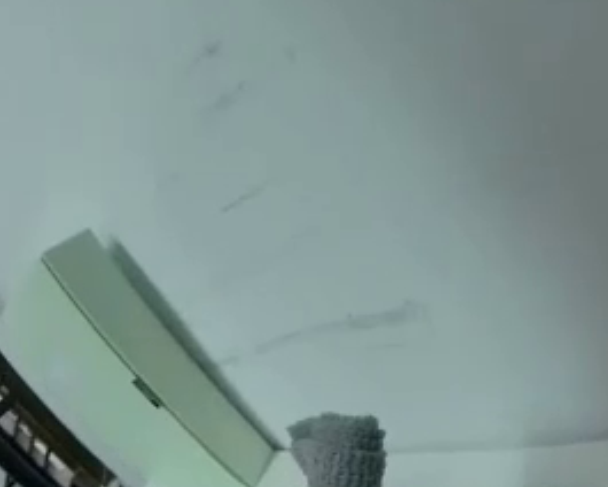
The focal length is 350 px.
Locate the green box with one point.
[152, 359]
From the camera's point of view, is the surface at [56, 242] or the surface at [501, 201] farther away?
the surface at [56, 242]
